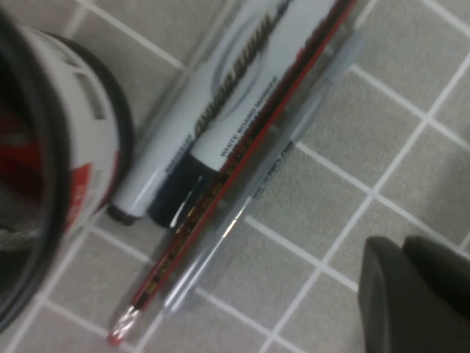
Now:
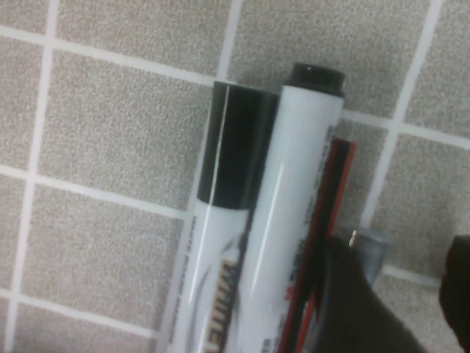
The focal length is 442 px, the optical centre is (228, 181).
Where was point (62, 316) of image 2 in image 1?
[117, 30]
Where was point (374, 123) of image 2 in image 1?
out of view
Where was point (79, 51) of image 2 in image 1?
out of view
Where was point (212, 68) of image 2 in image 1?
out of view
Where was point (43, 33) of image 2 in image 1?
out of view
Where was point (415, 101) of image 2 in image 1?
out of view
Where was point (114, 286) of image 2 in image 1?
[166, 20]
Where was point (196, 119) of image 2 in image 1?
out of view
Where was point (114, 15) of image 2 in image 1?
out of view
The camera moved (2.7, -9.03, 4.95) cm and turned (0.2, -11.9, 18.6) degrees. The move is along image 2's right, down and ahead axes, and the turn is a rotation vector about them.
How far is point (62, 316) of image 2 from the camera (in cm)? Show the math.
Same point in image 1: (117, 30)
Lens distortion: small
Corrected for the turn = (117, 30) rotated by (-0.2, 11.9, -18.6) degrees = (170, 65)
Shift in y = 65 - 316 = -251 px
Pixels from centre = 65 - 181 = -116 px
Depth = (focal length * move down - pixels from centre * move ahead) / shift = (442 * (-9.03) - (-116) * 4.95) / (-251) = (-3991.26 - (-574.2)) / (-251) = -3417.06 / (-251) = 13.6 cm
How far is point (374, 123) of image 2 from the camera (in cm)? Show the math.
Same point in image 1: out of view, so can't triangulate
Estimated depth ≈ 11.8 cm
